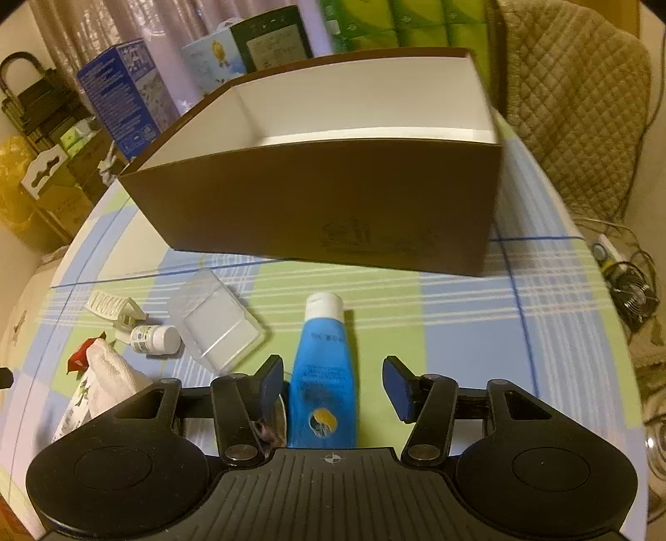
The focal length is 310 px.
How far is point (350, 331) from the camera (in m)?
0.23
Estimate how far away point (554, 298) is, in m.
0.20
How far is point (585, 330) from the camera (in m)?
0.17
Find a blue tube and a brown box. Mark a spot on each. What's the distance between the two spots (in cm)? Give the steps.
Blue tube: pixel (321, 366), depth ≈ 18.7 cm
Brown box: pixel (325, 200), depth ≈ 20.7 cm
Gap across the image ≈ 10.8 cm
Depth gap = 20.7 − 18.7 = 2.0 cm
Distance = √(gap across the image² + depth gap²) = √(10.8² + 2.0²) = 11.0 cm
